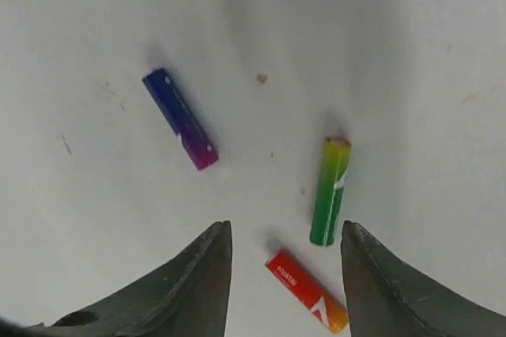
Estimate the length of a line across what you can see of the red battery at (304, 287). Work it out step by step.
Real size: about 4.3 cm
Edges: (273, 256), (344, 326)
Apparent size = sqrt((344 - 273)^2 + (326 - 256)^2) = 100 px
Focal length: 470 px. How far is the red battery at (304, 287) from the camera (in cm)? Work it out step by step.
Depth = focal length * real size / apparent size = 470 * 4.3 / 100 = 20.2 cm
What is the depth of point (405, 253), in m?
0.18
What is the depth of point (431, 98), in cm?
15.9
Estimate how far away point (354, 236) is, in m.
0.13
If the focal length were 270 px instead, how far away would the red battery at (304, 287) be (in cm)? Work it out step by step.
Depth = focal length * real size / apparent size = 270 * 4.3 / 100 = 11.6 cm
